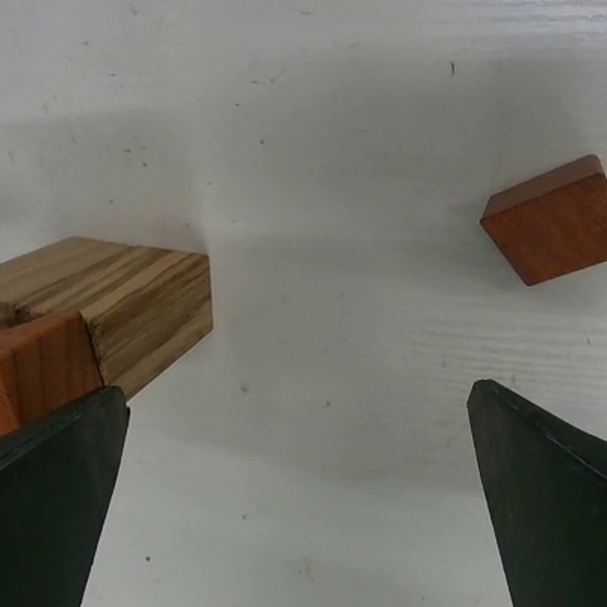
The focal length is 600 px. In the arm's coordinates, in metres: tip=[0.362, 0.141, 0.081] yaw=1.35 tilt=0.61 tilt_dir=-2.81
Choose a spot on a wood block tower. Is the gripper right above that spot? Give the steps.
Wood block tower: pixel (29, 344)
Where the gripper would land: (359, 320)
Error right in the image: about -0.057 m
Error up in the image: about 0.016 m (measured parallel to the ground, though from here the point appears below the landing spot)
Image right, in the arm's axes = (cos(yaw), sin(yaw)) = (cos(1.35), sin(1.35)) = (0.219, 0.976)
Image up, in the arm's axes = (-sin(yaw), cos(yaw)) = (-0.976, 0.219)
Move = error right * image right + error up * image up = -0.057 * (0.219, 0.976) + 0.016 * (-0.976, 0.219) = (-0.028, -0.052) m
Target = tip + move = (0.362, 0.141) + (-0.028, -0.052) = (0.334, 0.089) m
Length of the move = sqrt((-0.028)^2 + (-0.052)^2) = 0.059 m
Lined up (within 0.02 m)? 0.059 >= 0.02, so no
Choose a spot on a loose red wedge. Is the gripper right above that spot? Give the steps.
Loose red wedge: pixel (557, 221)
Where the gripper would land: (359, 320)
Error right in the image: about 0.056 m
Error up in the image: about 0.040 m
Image right, in the arm's axes = (cos(yaw), sin(yaw)) = (cos(1.35), sin(1.35)) = (0.219, 0.976)
Image up, in the arm's axes = (-sin(yaw), cos(yaw)) = (-0.976, 0.219)
Move = error right * image right + error up * image up = 0.056 * (0.219, 0.976) + 0.040 * (-0.976, 0.219) = (-0.027, 0.063) m
Target = tip + move = (0.362, 0.141) + (-0.027, 0.063) = (0.335, 0.204) m
Length of the move = sqrt((-0.027)^2 + 0.063^2) = 0.069 m
Lined up (within 0.02 m)? 0.069 >= 0.02, so no
